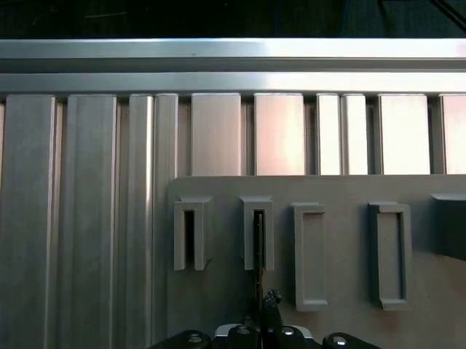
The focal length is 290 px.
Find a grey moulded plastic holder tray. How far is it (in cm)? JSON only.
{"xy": [346, 236], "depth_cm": 17.1}
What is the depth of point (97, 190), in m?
0.177
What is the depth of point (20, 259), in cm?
17.4
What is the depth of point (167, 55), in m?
0.179
